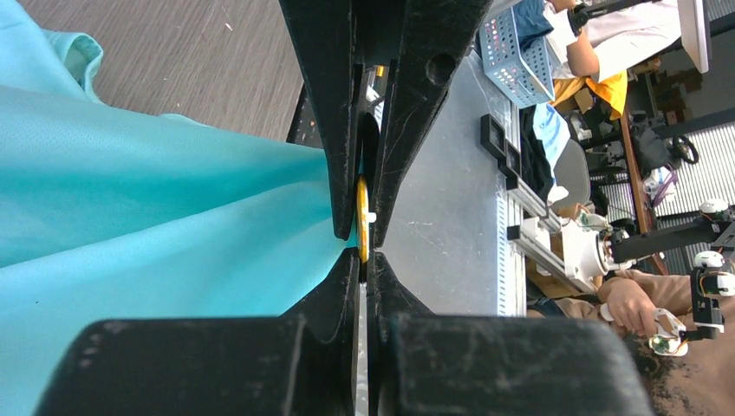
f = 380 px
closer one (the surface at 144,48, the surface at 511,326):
the surface at 511,326
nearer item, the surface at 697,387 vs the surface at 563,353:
the surface at 563,353
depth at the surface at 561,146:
143.7 centimetres
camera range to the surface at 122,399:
3.0 centimetres
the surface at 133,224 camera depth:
26.8 centimetres
